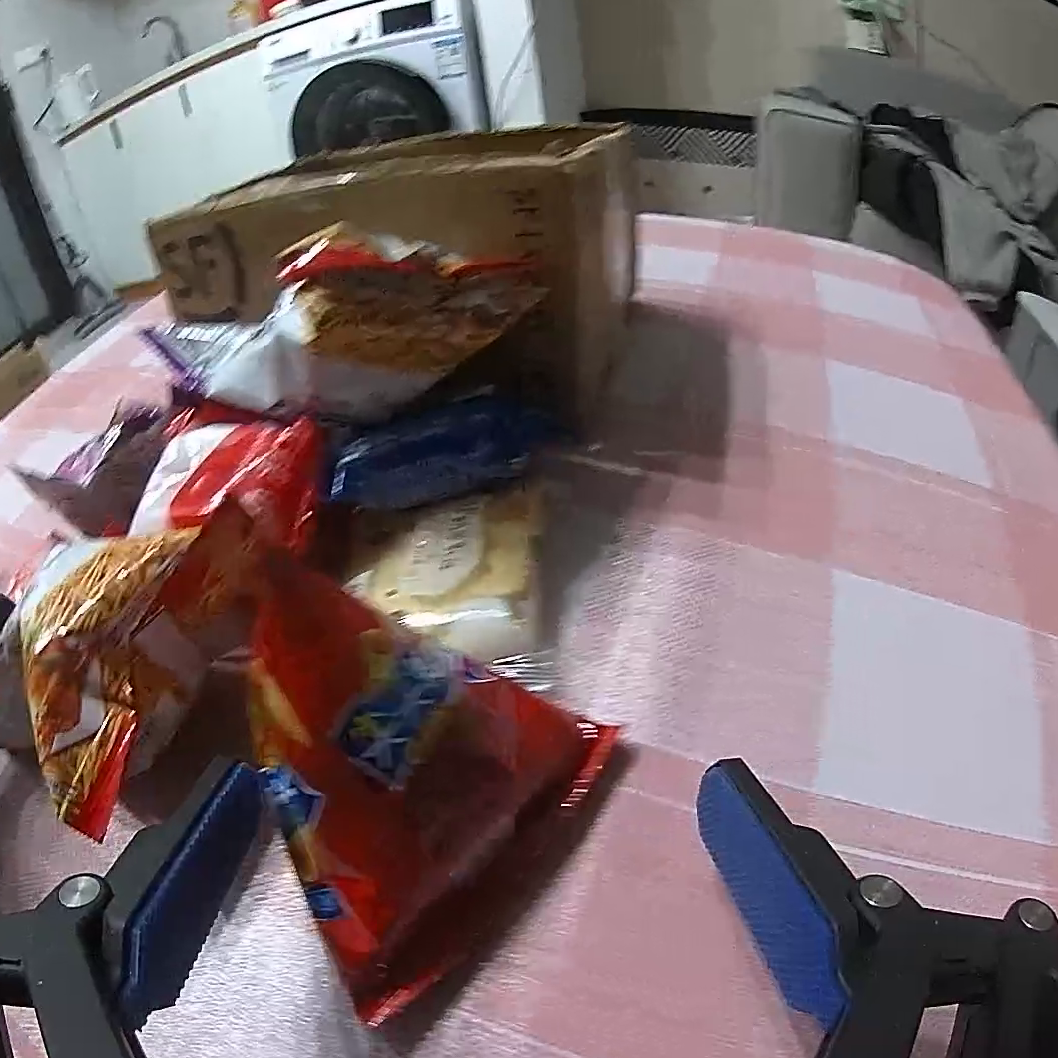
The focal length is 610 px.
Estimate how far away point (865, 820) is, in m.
0.141
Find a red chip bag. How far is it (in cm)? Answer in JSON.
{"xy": [219, 452], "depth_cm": 19.8}
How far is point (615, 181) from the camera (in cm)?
23.8
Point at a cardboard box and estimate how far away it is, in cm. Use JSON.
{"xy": [546, 191], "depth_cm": 17.5}
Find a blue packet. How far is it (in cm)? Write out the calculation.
Location: (446, 452)
Edges: (330, 487), (551, 420)
Size in the image = √((551 - 330)² + (487 - 420)²) = 231 px
Physical size ≈ 8.3 cm
Distance = focal length × physical size / size in the image = 610 × 8.3 / 231 = 21.9 cm
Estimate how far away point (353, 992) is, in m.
0.126
